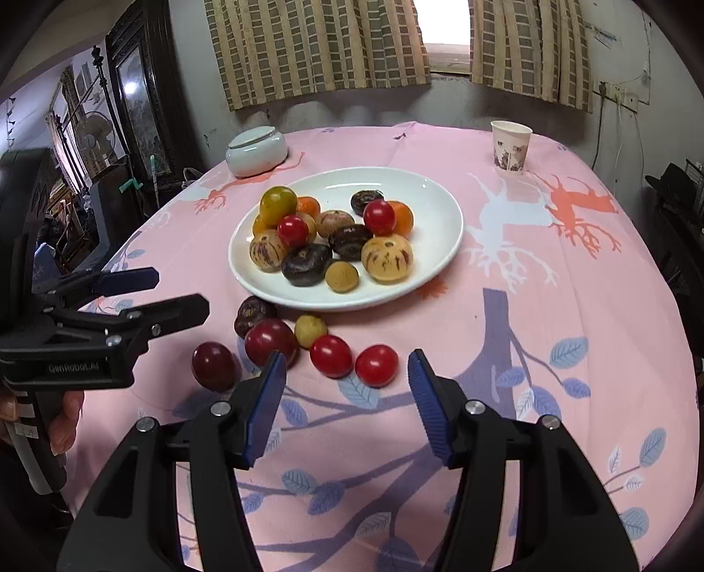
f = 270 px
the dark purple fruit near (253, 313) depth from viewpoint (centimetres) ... 23
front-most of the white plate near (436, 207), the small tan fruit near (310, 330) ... small tan fruit
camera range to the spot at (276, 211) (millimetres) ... 251
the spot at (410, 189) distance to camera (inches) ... 13
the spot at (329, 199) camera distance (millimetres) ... 361
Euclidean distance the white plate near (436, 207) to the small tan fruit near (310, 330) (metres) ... 0.21
